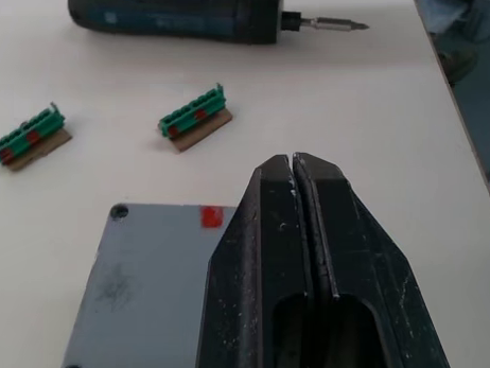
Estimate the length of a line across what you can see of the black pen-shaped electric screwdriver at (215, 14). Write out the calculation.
Physical size ≈ 23.5 cm
Edges: (68, 3), (367, 26)
Size in the image = √((367 − 68)² + (26 − 3)²) = 300 px
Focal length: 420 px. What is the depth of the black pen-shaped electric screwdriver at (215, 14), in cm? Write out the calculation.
Distance = focal length × physical size ÷ size in the image = 420 × 23.5 ÷ 300 = 32.9 cm
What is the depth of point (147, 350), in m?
0.136
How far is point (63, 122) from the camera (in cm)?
26.6
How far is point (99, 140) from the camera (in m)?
0.267
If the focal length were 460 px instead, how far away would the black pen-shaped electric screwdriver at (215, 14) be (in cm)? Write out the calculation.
Distance = focal length × physical size ÷ size in the image = 460 × 23.5 ÷ 300 = 36.0 cm
